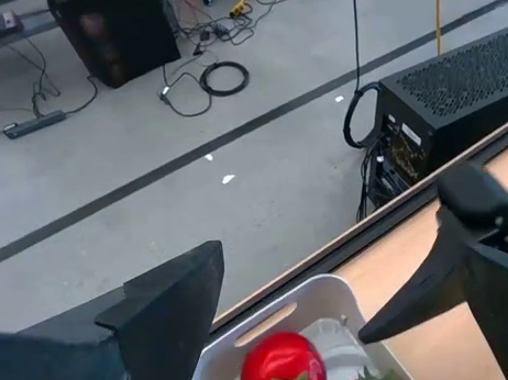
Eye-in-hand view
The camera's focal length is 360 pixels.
Input: what's the side-to-side gap from the fingers to the red round fruit at pixel (282, 367)
Answer in m. No need to be exact. Return JSON. Positive means right.
Output: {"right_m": -0.03}
Input: How far is the red round fruit at pixel (282, 367) from me, looking through this camera in m? No need to be exact. Return JSON.
Output: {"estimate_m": 0.26}
Input: From the hand camera, give the white basket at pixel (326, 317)'s vertical offset from the gripper centerline. Answer in m. No need to be exact. Return JSON. Positive means up.
Output: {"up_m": -0.16}
Input: In the wrist image, what vertical offset does the red round fruit at pixel (282, 367) have from the end effector's pointing axis in m? No need to be exact. Return JSON. Use signs: + is up.
Output: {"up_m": -0.15}
Input: Tell me the along-axis distance from the gripper's tips to the white basket. Answer in m. No need to be exact. Return JSON.
Output: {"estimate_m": 0.18}
